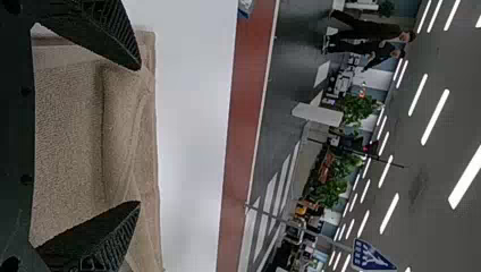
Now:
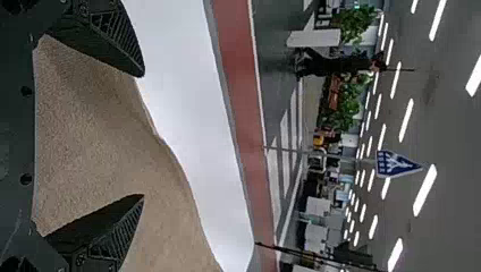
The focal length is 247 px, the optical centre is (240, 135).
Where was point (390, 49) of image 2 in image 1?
[385, 141]
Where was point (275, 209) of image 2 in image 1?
[240, 270]
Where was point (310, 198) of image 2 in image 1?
[279, 269]
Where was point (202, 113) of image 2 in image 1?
[203, 191]
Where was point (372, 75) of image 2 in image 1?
[365, 159]
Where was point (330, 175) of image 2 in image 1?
[305, 248]
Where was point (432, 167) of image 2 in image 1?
[408, 269]
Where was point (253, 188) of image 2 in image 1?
[224, 245]
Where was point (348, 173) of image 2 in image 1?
[323, 252]
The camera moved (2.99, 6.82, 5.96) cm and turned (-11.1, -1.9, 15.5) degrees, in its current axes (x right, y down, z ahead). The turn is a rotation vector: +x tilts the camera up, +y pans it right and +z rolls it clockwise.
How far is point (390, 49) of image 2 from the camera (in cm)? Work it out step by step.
Same point in image 1: (385, 141)
Lens distortion: small
Corrected for the turn = (385, 141) rotated by (11.1, 1.9, -15.5) degrees = (390, 50)
Parallax in y = 50 − 49 = 1 px, too small to triangulate
Depth ≈ 905.1 cm
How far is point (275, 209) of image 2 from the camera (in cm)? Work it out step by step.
Same point in image 1: (240, 270)
Lens distortion: small
Corrected for the turn = (240, 270) rotated by (11.1, 1.9, -15.5) degrees = (275, 208)
Parallax in y = 208 − 209 = -1 px, too small to triangulate
Depth ≈ 497.8 cm
